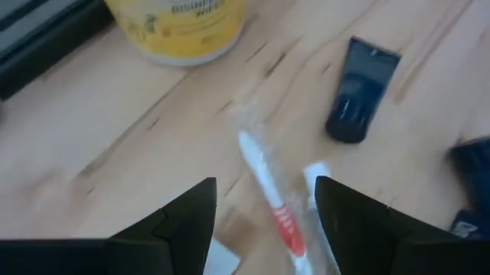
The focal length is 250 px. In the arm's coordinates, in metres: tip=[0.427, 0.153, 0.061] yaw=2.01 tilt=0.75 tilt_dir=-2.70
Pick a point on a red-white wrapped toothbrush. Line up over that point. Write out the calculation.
Red-white wrapped toothbrush: at (263, 187)
Spot straight below the gripper: (261, 206)
Offset right in the image ~ 0.001 m
Offset up in the image ~ 0.013 m
Image right, in the arm's axes = (cos(yaw), sin(yaw)) = (cos(2.01), sin(2.01)) = (-0.425, 0.905)
Image up, in the arm's axes = (-sin(yaw), cos(yaw)) = (-0.905, -0.425)
Move = offset right * image right + offset up * image up = 0.001 * (-0.425, 0.905) + 0.013 * (-0.905, -0.425) = (-0.012, -0.005) m
Goal = tip + move = (0.427, 0.153) + (-0.012, -0.005) = (0.415, 0.148) m
Length of the move = sqrt((-0.012)**2 + (-0.005)**2) = 0.013 m
Lined up already (within 0.02 m)? 0.013 < 0.02, so yes
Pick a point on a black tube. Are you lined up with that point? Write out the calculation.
Black tube: at (360, 111)
Spot straight below the gripper: (261, 206)
Offset right in the image ~ 0.069 m
Offset up in the image ~ 0.060 m
Image right, in the arm's axes = (cos(yaw), sin(yaw)) = (cos(2.01), sin(2.01)) = (-0.425, 0.905)
Image up, in the arm's axes = (-sin(yaw), cos(yaw)) = (-0.905, -0.425)
Move = offset right * image right + offset up * image up = 0.069 * (-0.425, 0.905) + 0.060 * (-0.905, -0.425) = (-0.084, 0.037) m
Goal = tip + move = (0.427, 0.153) + (-0.084, 0.037) = (0.343, 0.190) m
Length of the move = sqrt((-0.084)**2 + 0.037**2) = 0.092 m
Lined up (within 0.02 m)? 0.092 >= 0.02, so no
